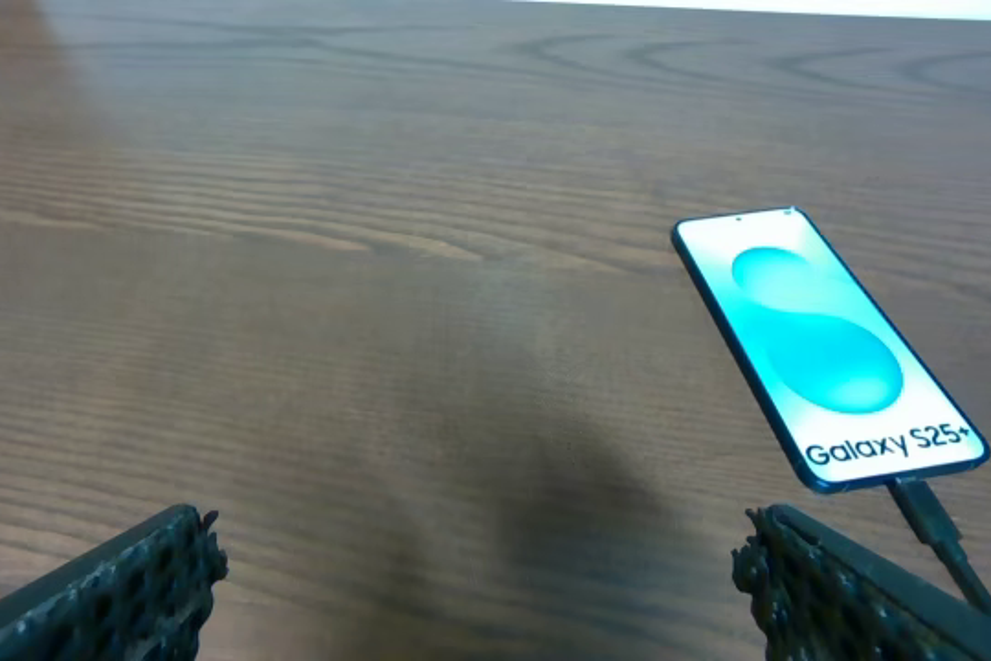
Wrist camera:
longest dimension the phone
Tell me briefly. -> close to 0.156 meters
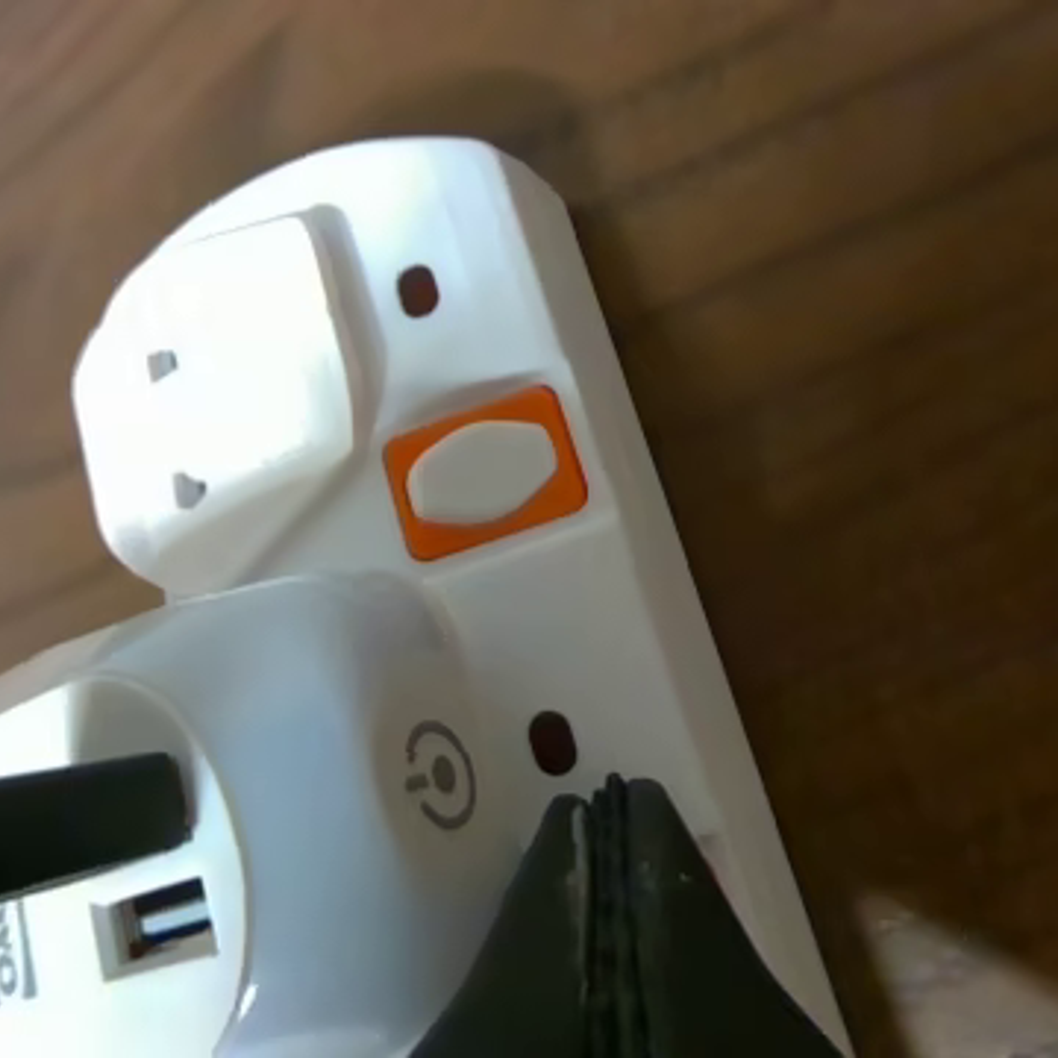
longest dimension the orange-rimmed switch
Tell me briefly. -> close to 0.022 meters
